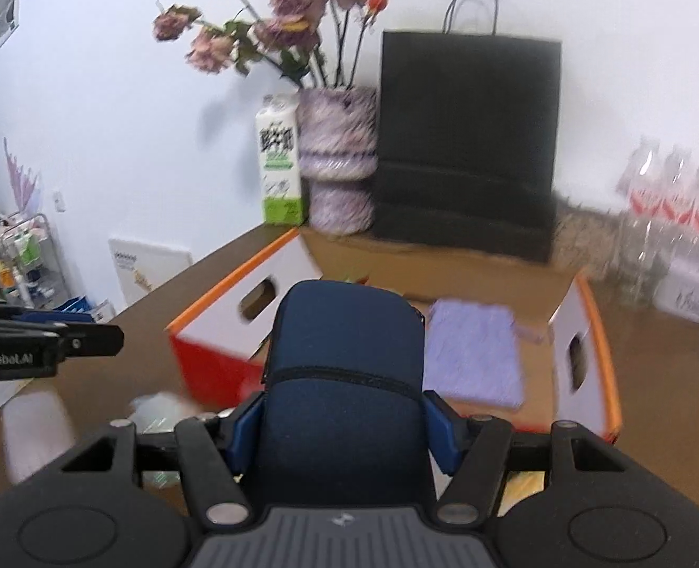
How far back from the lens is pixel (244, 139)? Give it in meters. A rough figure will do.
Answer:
0.78 meters
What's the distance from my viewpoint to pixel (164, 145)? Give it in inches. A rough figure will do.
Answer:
35 inches
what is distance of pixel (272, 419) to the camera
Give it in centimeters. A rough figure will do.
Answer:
12 centimeters
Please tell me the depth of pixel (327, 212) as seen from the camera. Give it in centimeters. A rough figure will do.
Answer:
64 centimeters
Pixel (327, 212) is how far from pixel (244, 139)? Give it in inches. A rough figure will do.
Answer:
12 inches
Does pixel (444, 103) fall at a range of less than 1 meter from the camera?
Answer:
yes
